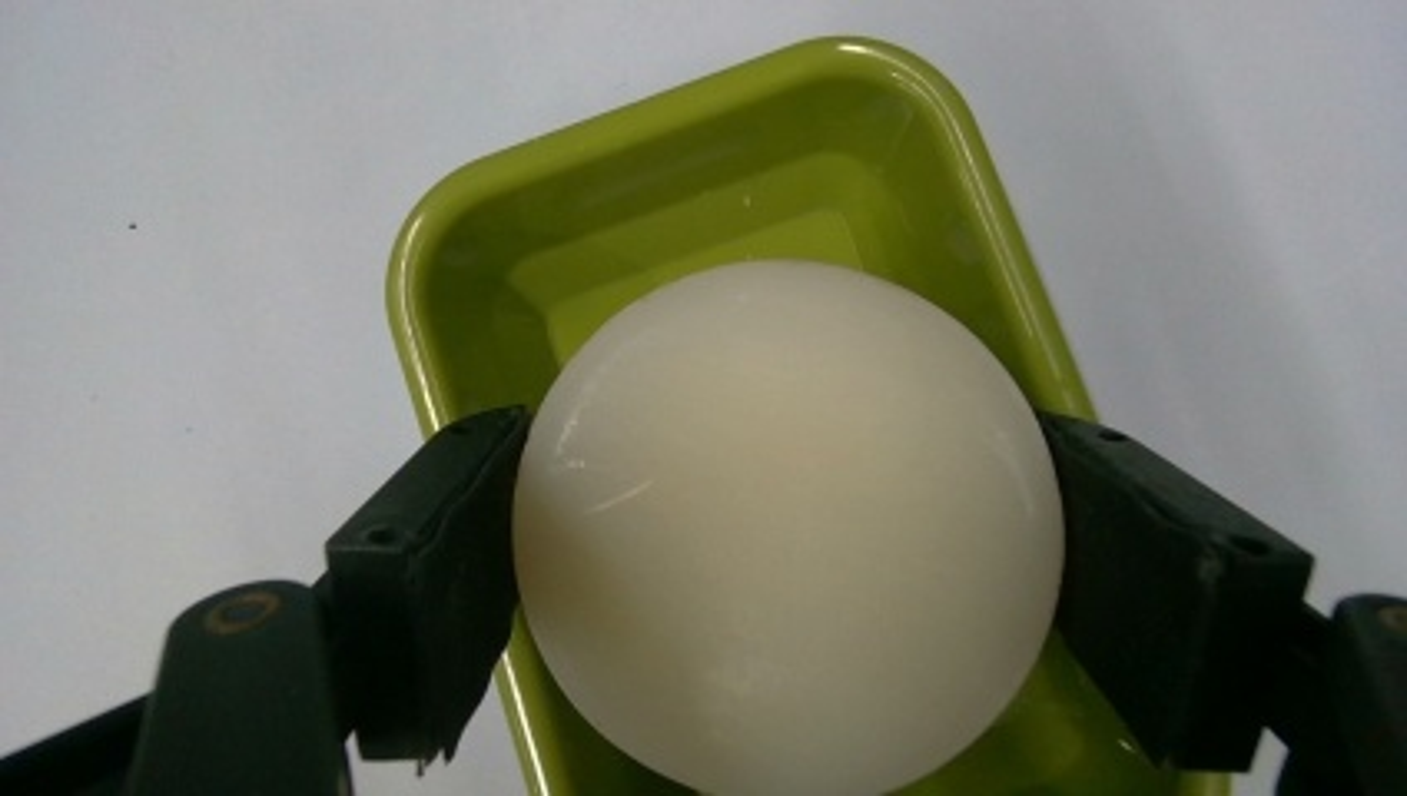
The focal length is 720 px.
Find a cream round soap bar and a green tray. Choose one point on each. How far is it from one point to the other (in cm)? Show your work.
Cream round soap bar: at (788, 542), depth: about 7.5 cm
Green tray: at (808, 157), depth: about 12.4 cm
Difference in the image plane: about 5.7 cm
Depth difference = 12.4 - 7.5 = 4.9 cm
Straight-line distance = sqrt(difference in the image plane^2 + depth difference^2) = sqrt(5.7^2 + 4.9^2) = 7.5 cm
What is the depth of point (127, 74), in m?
0.158
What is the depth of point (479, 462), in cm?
7.9
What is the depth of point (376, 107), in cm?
15.2
